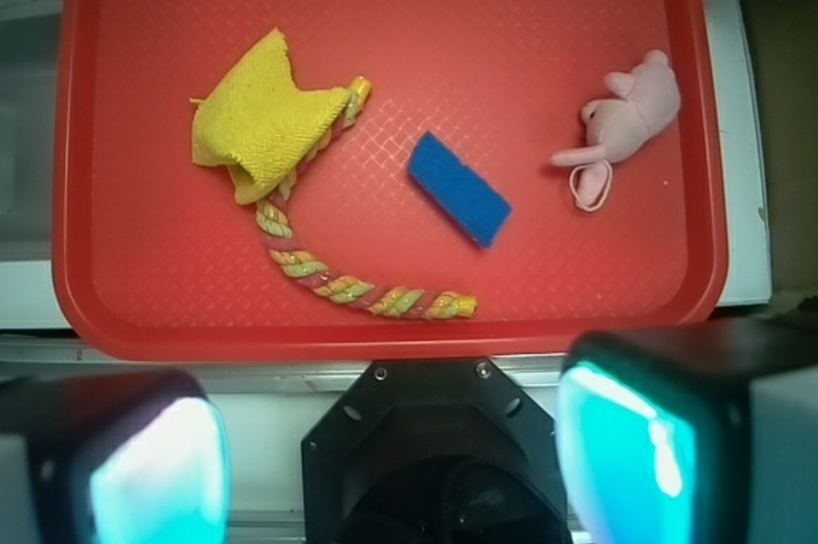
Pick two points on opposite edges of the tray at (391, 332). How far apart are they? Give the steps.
Actual size ≈ 39.9 cm
Edge pixels: (57, 126), (715, 126)
Size in the image = 715 − 57 = 658 px
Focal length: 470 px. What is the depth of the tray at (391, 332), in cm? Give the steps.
Distance from the camera = focal length × actual size / size in the image = 470 × 39.9 / 658 = 28.5 cm
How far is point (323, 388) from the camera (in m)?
0.279
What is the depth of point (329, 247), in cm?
28.2
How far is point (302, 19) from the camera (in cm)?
28.9
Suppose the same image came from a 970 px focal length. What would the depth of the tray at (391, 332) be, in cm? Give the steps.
Distance from the camera = focal length × actual size / size in the image = 970 × 39.9 / 658 = 58.8 cm
